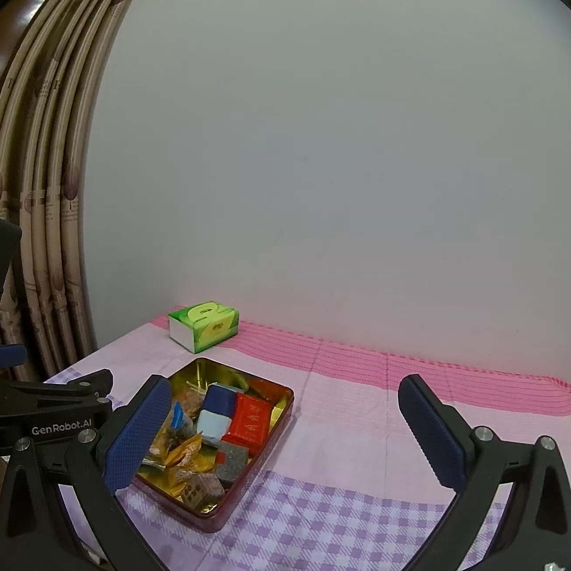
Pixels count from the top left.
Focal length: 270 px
Q: What does the green tissue box measure lengthwise?
A: Approx. 161 mm.
